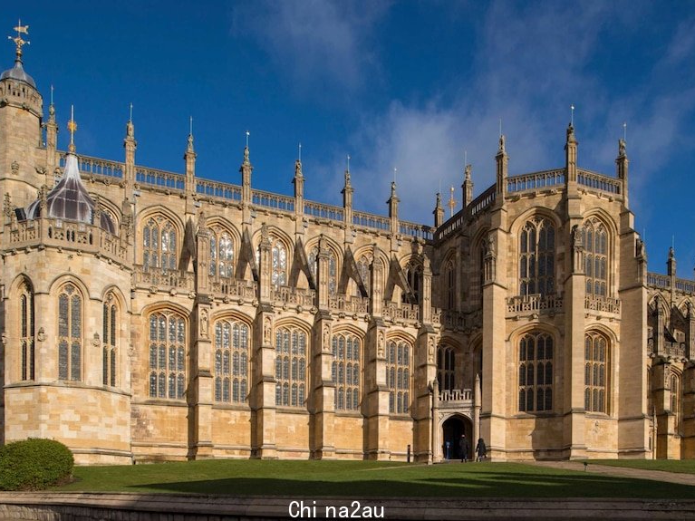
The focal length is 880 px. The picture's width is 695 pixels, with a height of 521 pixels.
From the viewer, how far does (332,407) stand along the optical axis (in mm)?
49399

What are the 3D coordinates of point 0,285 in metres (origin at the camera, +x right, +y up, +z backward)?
(-16.17, -1.18, -40.83)

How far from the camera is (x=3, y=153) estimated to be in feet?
148

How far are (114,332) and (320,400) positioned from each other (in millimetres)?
13929

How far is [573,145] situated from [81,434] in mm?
30751

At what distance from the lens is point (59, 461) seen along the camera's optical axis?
31.1m

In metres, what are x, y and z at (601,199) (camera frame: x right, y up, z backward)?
(14.56, 3.48, -50.75)

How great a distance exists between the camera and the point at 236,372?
48.4 meters

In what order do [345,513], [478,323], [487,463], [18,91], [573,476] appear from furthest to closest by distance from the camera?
1. [478,323]
2. [18,91]
3. [487,463]
4. [573,476]
5. [345,513]

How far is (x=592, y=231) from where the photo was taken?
5050 centimetres

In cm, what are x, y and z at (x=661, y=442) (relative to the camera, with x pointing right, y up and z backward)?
(2011, -1165, -5661)

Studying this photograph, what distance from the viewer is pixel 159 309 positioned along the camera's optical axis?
1827 inches

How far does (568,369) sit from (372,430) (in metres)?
11.6

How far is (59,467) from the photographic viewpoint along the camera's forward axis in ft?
102

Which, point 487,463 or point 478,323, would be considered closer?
point 487,463

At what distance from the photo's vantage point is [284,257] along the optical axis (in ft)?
181

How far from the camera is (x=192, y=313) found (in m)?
47.1

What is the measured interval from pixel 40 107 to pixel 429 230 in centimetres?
2712

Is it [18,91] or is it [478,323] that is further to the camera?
[478,323]

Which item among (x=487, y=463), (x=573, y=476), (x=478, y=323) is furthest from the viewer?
(x=478, y=323)

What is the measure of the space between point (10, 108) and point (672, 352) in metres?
44.5

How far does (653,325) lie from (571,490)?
39.7 m

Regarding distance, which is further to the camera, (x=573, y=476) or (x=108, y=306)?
(x=108, y=306)
